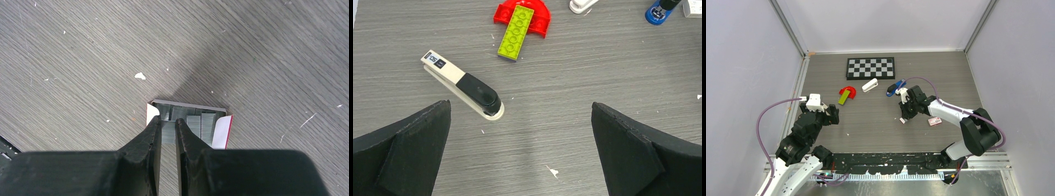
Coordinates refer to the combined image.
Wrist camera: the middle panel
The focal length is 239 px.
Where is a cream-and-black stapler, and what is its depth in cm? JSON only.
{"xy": [462, 85], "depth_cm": 33.1}
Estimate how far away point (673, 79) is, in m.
0.408
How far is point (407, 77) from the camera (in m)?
0.388
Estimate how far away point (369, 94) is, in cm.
37.6
